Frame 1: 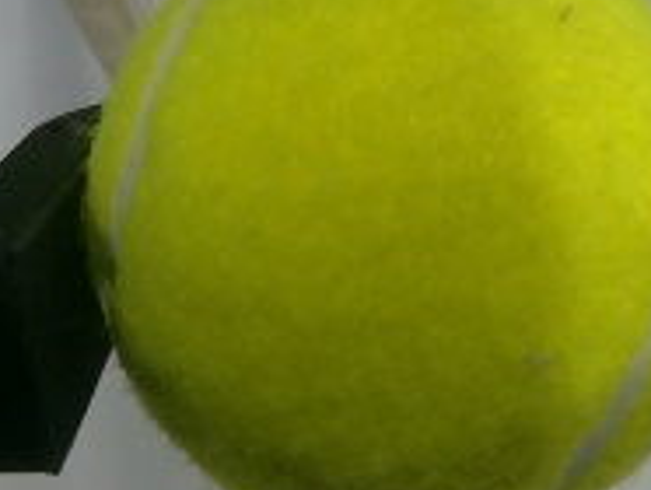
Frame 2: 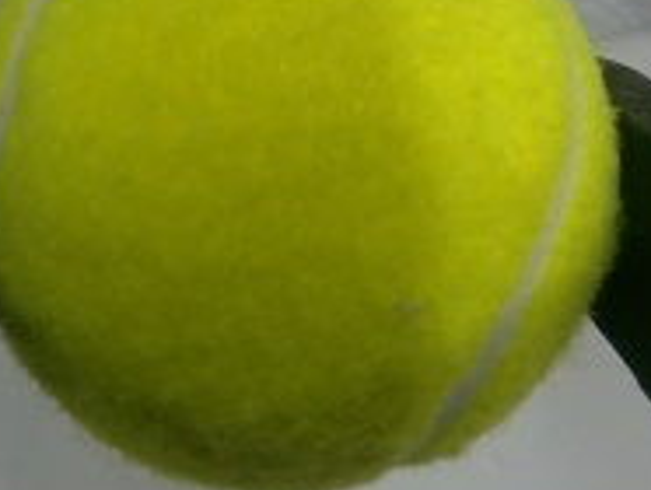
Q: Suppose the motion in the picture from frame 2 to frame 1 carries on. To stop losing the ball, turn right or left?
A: right
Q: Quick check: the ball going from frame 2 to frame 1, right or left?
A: right
